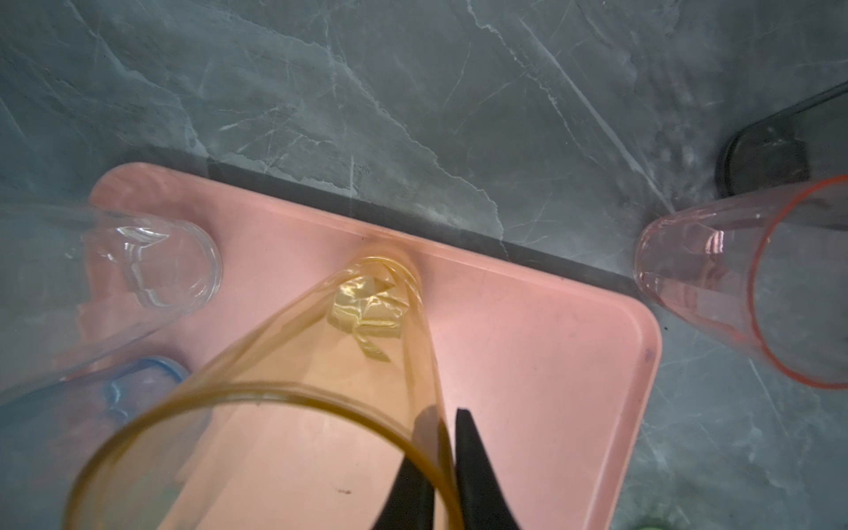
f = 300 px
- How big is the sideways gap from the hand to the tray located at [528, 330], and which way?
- right by 6.4 centimeters
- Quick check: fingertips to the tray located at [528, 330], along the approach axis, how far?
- 10.5 centimeters
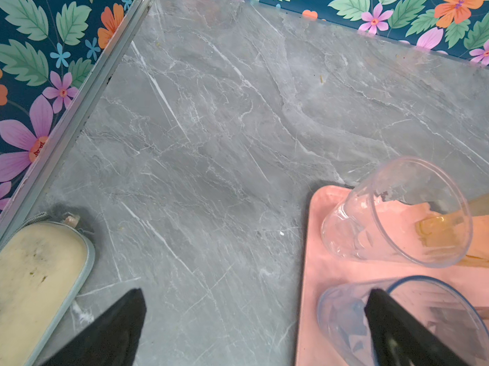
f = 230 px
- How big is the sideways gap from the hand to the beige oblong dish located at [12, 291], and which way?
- left by 22.1 centimeters
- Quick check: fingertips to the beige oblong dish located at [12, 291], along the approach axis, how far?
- 7.5 centimeters
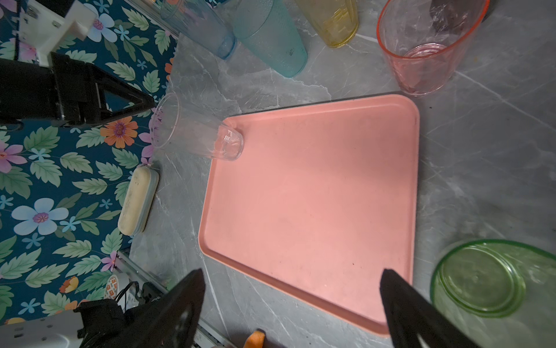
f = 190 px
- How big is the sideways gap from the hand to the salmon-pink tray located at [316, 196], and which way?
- right by 4.4 centimeters
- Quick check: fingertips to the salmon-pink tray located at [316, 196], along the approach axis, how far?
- 18.6 centimeters
